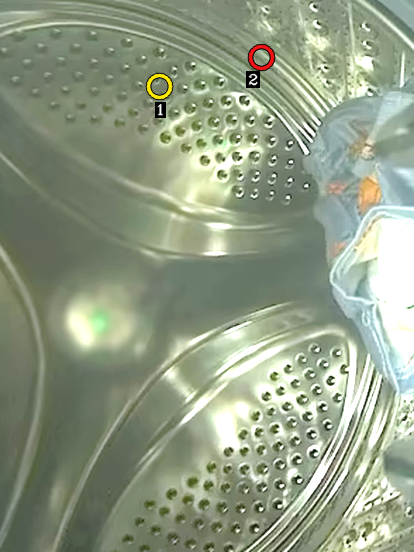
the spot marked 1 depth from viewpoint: 58.3 cm.
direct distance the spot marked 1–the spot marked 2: 9.1 cm.
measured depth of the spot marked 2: 59.4 cm.
